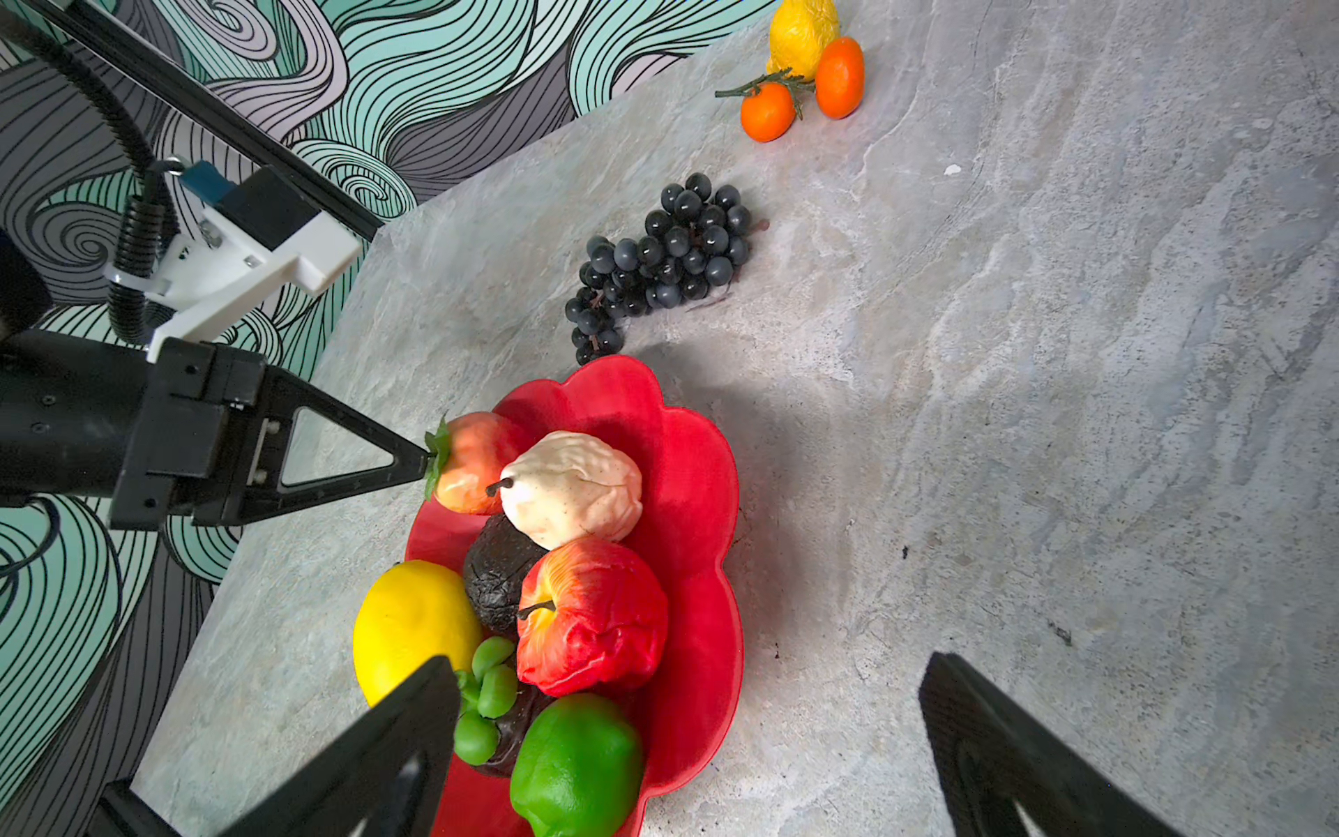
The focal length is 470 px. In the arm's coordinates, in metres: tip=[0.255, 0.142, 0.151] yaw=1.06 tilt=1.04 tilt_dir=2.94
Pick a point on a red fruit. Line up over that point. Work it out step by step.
Red fruit: at (593, 623)
Where the gripper would land: (840, 688)
Error right in the picture ≈ -0.091 m
Error up in the picture ≈ 0.023 m
Picture right, in the arm's axes = (cos(yaw), sin(yaw)) = (cos(1.06), sin(1.06)) = (0.489, 0.872)
Picture up, in the arm's axes = (-sin(yaw), cos(yaw)) = (-0.872, 0.489)
Move = error right * picture right + error up * picture up = -0.091 * (0.489, 0.872) + 0.023 * (-0.872, 0.489) = (-0.065, -0.068) m
Goal = tip + move = (0.255, 0.142) + (-0.065, -0.068) = (0.190, 0.074) m
Length of the move = sqrt((-0.065)^2 + (-0.068)^2) = 0.094 m
Lined up already (within 0.02 m)? 0.094 >= 0.02, so no
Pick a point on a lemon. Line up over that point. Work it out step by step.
Lemon: at (415, 623)
Where the gripper would land: (840, 688)
Error right in the picture ≈ -0.207 m
Error up in the picture ≈ 0.027 m
Picture right, in the arm's axes = (cos(yaw), sin(yaw)) = (cos(1.06), sin(1.06)) = (0.489, 0.872)
Picture up, in the arm's axes = (-sin(yaw), cos(yaw)) = (-0.872, 0.489)
Move = error right * picture right + error up * picture up = -0.207 * (0.489, 0.872) + 0.027 * (-0.872, 0.489) = (-0.125, -0.167) m
Goal = tip + move = (0.255, 0.142) + (-0.125, -0.167) = (0.130, -0.025) m
Length of the move = sqrt((-0.125)^2 + (-0.167)^2) = 0.209 m
Lined up already (within 0.02 m)? 0.209 >= 0.02, so no
